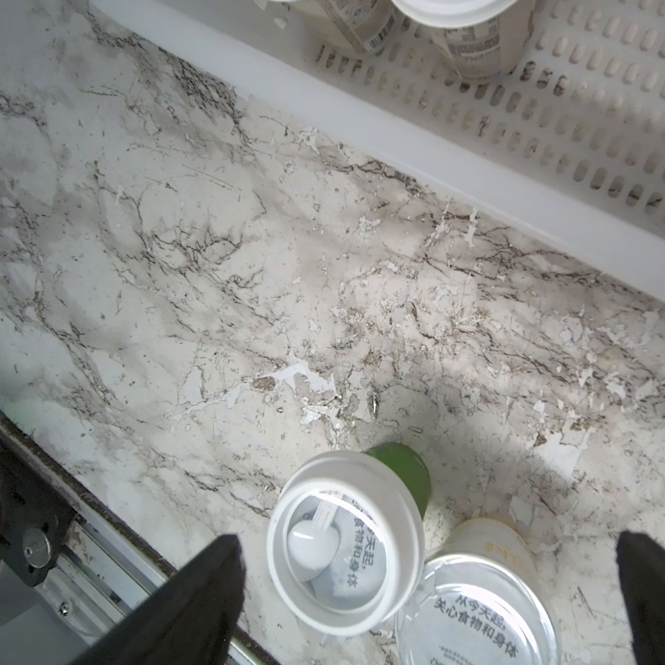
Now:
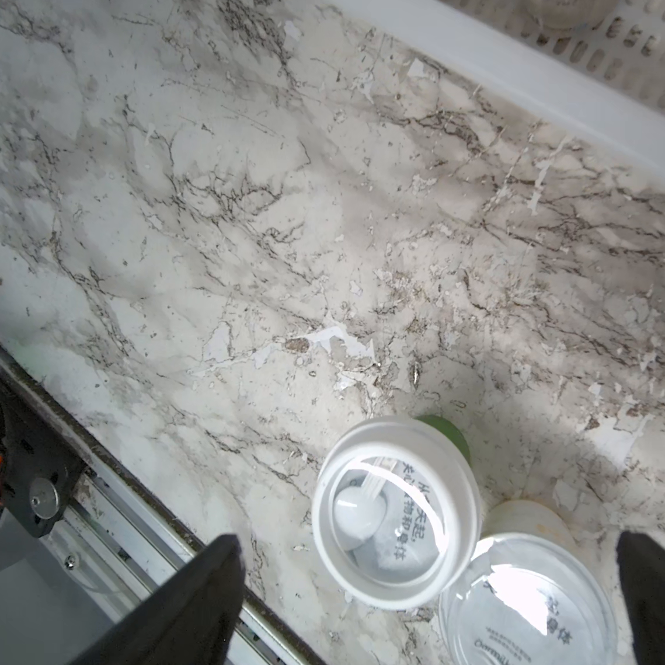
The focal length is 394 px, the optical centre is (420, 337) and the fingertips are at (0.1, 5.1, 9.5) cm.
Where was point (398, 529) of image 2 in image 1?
[349, 558]
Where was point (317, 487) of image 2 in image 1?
[271, 523]
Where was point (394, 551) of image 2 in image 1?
[347, 579]
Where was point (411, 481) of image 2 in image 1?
[360, 511]
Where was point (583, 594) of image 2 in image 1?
[525, 609]
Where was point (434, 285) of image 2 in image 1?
[386, 319]
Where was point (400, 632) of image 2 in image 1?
[378, 655]
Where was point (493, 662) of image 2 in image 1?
out of view
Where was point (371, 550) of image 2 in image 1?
[327, 579]
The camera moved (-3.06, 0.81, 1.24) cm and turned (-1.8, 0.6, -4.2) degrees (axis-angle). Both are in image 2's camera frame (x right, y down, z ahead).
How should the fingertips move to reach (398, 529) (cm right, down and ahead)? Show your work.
Same point in image 1: (349, 558)
Lens distortion: small
With the camera's turn undone = (349, 558) rotated by (1.8, -0.6, 4.2) degrees = (331, 537)
Parallax in x = 331 - 398 = -67 px
Pixels from centre = 331 - 420 = -89 px
Depth = (focal length * move right - pixels from centre * move ahead) / parallax = (394 * (-3.06) - (-89) * 1.24) / (-67) = (-1205.64 - (-110.36)) / (-67) = -1095.28 / (-67) = 16.3 cm
Right of the camera ~ -0.9 cm
Down from the camera ~ 7.5 cm
From the fingertips = (right, down, depth) - fingertips = (-0.9, 7.5, 16.3) - (0.1, 5.1, 9.5) = (-1.0, 2.4, 6.8) cm
Between the fingers? no
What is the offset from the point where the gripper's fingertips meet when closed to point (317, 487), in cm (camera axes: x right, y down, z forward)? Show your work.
Same point in image 1: (271, 523)
Lens distortion: small
With the camera's turn undone = (271, 523) rotated by (1.8, -0.6, 4.2) degrees = (256, 497)
Parallax in x = 256 - 317 = -61 px
Pixels from centre = 256 - 420 = -164 px
Depth = (focal length * move right - pixels from centre * move ahead) / parallax = (394 * (-3.06) - (-164) * 1.24) / (-61) = (-1205.64 - (-203.36)) / (-61) = -1002.28 / (-61) = 16.4 cm
Right of the camera ~ -4.2 cm
Down from the camera ~ 5.8 cm
From the fingertips = (right, down, depth) - fingertips = (-4.2, 5.8, 16.4) - (0.1, 5.1, 9.5) = (-4.3, 0.7, 6.9) cm
Between the fingers? no
